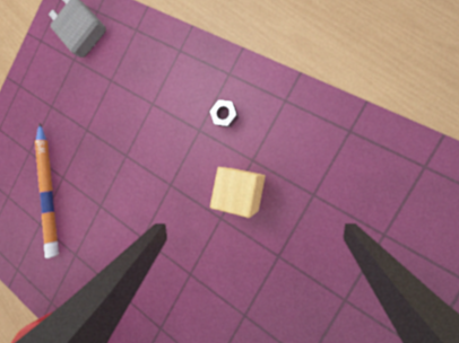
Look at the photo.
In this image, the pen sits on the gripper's left.
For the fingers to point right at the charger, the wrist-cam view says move up.
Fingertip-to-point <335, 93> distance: 0.124 m.
